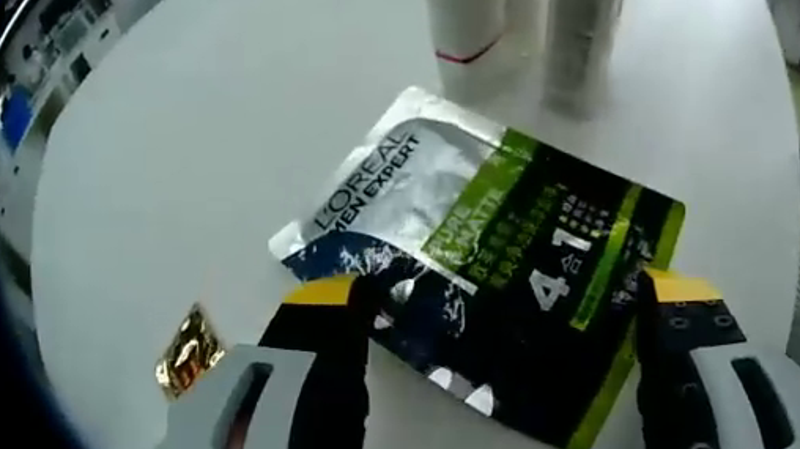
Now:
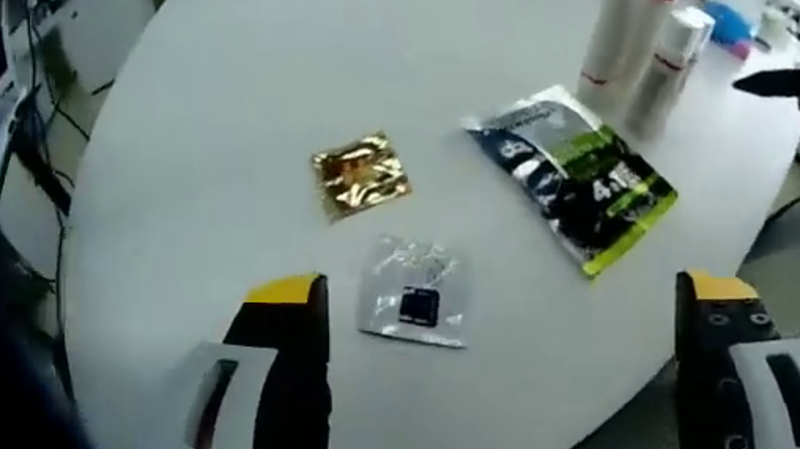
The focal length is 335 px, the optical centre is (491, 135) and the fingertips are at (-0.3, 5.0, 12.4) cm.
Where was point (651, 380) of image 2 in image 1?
out of view
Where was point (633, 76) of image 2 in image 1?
[530, 20]
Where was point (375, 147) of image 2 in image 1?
[198, 334]
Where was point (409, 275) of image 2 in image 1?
out of view
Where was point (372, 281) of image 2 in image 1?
out of view
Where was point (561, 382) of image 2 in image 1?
out of view
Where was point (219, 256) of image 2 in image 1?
out of view
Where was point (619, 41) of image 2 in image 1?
out of view
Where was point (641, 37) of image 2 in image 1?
out of view
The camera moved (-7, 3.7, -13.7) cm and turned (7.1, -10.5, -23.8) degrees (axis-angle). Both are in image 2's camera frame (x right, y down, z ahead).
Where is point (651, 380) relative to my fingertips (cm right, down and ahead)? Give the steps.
Same point in image 1: out of view, so can't triangulate
Estimated depth ≈ 14.4 cm
Right of the camera ≈ 9.7 cm
Down from the camera ≈ 14.8 cm
Offset = (right, down, depth) − fingertips = (9.7, 14.8, 14.4) − (-0.3, 5.0, 12.4) = (10.0, 9.8, 2.0) cm
Would the fingertips close on that exact spot? no
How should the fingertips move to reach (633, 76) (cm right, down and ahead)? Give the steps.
Same point in image 1: (530, 20)
Lens distortion: too large to triangulate
Estimated depth ≈ 30.0 cm
Right of the camera ≈ 13.8 cm
Down from the camera ≈ -5.7 cm
Offset = (right, down, depth) − fingertips = (13.8, -5.7, 30.0) − (-0.3, 5.0, 12.4) = (14.1, -10.7, 17.6) cm
Would the fingertips close on that exact spot? no
